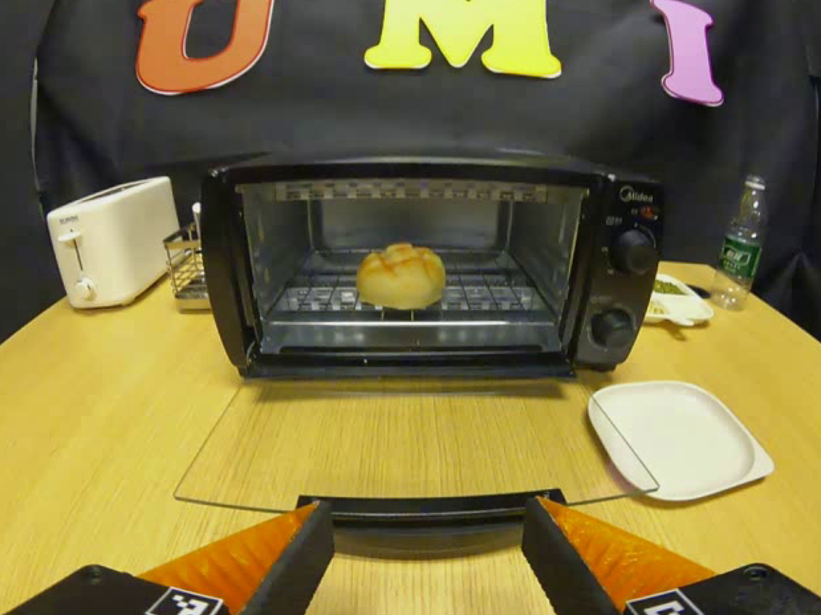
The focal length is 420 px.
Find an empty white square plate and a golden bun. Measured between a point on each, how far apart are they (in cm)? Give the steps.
Empty white square plate: pixel (681, 440), depth ≈ 26.7 cm
Golden bun: pixel (401, 276), depth ≈ 32.0 cm
Offset in the image plane ≈ 25.0 cm
Depth offset = 32.0 − 26.7 = 5.3 cm
Distance = √(offset in the image plane² + depth offset²) = √(25.0² + 5.3²) = 25.6 cm
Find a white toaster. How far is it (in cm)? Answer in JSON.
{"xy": [110, 239], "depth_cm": 37.7}
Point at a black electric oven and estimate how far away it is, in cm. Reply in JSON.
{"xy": [621, 241], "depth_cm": 26.4}
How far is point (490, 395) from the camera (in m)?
0.32
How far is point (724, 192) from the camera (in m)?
0.64
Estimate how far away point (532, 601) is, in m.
0.17
